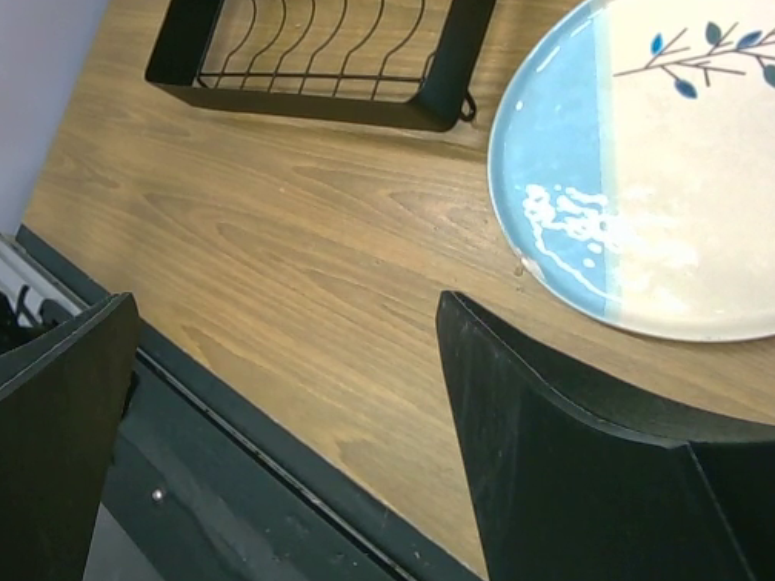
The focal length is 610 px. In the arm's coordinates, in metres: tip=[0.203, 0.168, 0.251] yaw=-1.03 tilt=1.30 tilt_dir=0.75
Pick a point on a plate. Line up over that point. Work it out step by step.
Plate: at (645, 139)
Spot straight below the gripper: (567, 381)
Error right in the image ≈ 0.062 m
Error up in the image ≈ 0.123 m
Image right, in the arm's axes = (cos(yaw), sin(yaw)) = (cos(-1.03), sin(-1.03)) = (0.515, -0.857)
Image up, in the arm's axes = (-sin(yaw), cos(yaw)) = (0.857, 0.515)
Move = error right × image right + error up × image up = 0.062 × (0.515, -0.857) + 0.123 × (0.857, 0.515) = (0.137, 0.010) m
Target = tip + move = (0.203, 0.168) + (0.137, 0.010) = (0.340, 0.178) m
Distance to move = √(0.137² + 0.010²) = 0.137 m
Lined up to begin with (within 0.02 m)? 0.137 ≥ 0.02, so no
